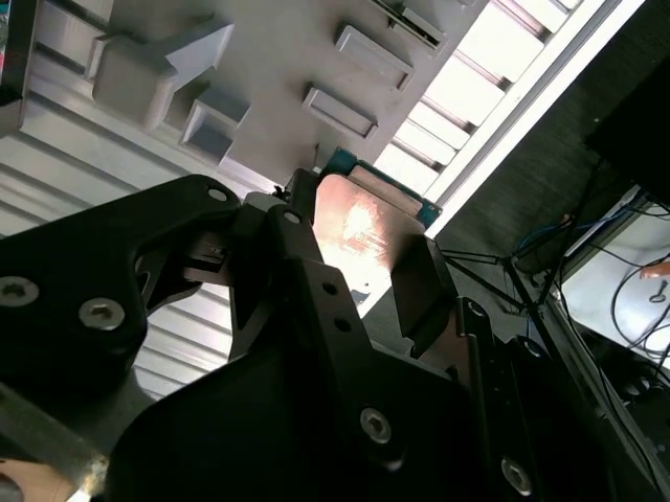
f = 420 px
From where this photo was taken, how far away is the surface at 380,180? 13.8 cm
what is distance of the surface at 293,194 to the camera 12.9 cm
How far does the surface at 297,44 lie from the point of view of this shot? 29.3 cm
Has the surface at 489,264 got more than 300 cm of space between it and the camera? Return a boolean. False
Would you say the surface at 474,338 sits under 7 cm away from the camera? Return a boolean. False
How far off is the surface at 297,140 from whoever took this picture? 33.3 cm
